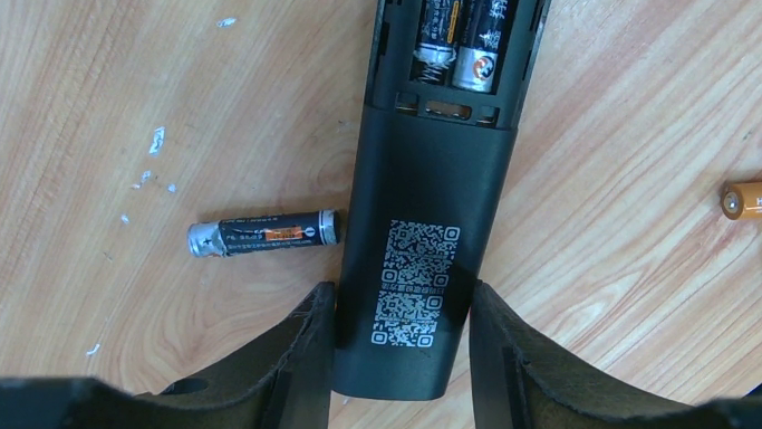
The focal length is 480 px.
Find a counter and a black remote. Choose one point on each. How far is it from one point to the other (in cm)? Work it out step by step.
Counter: at (95, 95), depth ≈ 12.5 cm
Black remote: at (424, 174), depth ≈ 12.2 cm
Difference across the image ≈ 8.9 cm
Depth difference = 12.5 − 12.2 = 0.3 cm
Distance = √(difference across the image² + depth difference²) = √(8.9² + 0.3²) = 8.9 cm
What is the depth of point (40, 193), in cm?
13.6
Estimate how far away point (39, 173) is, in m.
0.13
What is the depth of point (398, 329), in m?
0.14
